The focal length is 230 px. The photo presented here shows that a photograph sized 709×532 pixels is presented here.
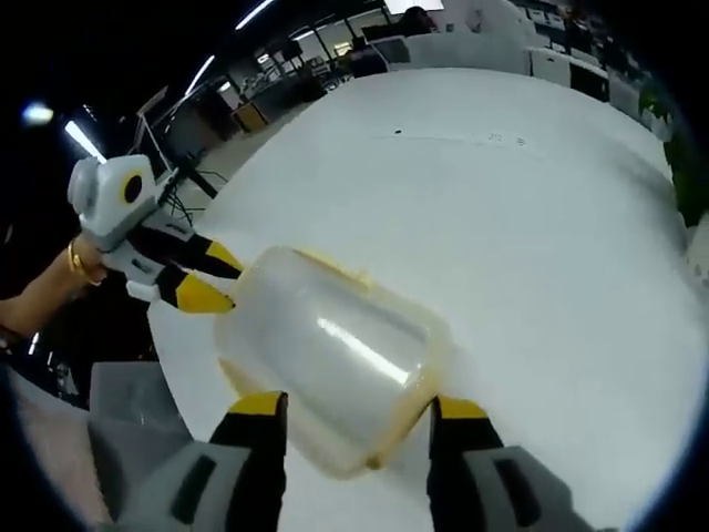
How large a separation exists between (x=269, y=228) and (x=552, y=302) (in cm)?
37.3

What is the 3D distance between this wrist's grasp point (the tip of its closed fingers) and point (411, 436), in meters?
0.073

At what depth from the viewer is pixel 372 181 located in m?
0.300

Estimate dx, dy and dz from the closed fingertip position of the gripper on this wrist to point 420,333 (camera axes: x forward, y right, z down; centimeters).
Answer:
(4.8, 3.9, -1.5)

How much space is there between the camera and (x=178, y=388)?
26.6 centimetres

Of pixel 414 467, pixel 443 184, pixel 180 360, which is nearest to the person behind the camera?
pixel 414 467

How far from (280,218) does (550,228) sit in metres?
0.361

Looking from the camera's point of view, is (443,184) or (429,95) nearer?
(443,184)

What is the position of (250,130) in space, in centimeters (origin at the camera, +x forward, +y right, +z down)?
(354.6, -207.1, -300.5)

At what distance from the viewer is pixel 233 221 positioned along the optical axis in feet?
1.358

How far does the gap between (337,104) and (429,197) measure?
1.875 feet

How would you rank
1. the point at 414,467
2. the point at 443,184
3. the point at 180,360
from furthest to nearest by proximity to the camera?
the point at 180,360, the point at 443,184, the point at 414,467

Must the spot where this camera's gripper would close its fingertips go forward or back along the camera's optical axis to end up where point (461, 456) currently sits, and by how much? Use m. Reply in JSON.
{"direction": "back", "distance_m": 0.076}

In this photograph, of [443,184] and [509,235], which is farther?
[443,184]

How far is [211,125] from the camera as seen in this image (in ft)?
11.403

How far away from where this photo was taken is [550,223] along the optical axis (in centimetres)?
17.6

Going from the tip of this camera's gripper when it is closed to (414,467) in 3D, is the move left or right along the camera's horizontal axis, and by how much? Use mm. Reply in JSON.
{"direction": "right", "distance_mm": 34}

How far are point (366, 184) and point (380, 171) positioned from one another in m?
0.033

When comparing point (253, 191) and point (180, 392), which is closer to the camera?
point (180, 392)

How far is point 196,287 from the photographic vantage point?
153mm

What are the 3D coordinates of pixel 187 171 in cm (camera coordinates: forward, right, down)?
(56.5, -56.3, -37.2)

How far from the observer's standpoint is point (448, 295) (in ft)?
0.627

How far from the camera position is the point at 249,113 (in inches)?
123.94

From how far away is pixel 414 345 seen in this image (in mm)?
170

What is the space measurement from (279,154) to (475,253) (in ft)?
1.687

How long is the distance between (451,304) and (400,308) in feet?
0.147

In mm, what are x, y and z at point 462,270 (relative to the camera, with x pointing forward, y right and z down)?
(196, 97, -10)
